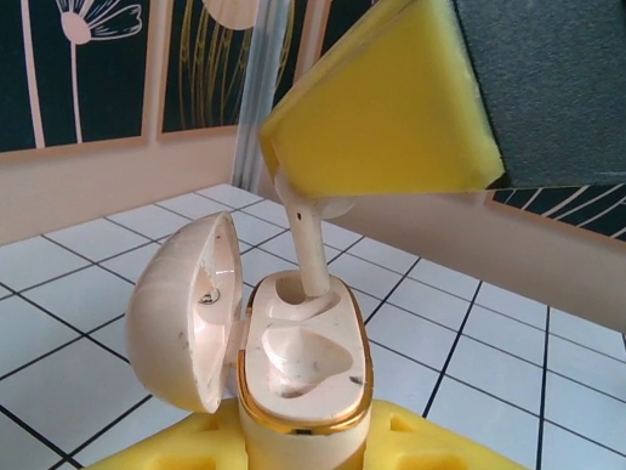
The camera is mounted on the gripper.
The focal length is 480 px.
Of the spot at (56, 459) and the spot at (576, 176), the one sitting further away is the spot at (56, 459).
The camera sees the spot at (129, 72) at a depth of 63.6cm.
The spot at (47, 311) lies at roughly 45.4cm from the camera.
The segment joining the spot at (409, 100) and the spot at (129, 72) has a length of 64.4cm.
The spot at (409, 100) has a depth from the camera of 8.1cm.
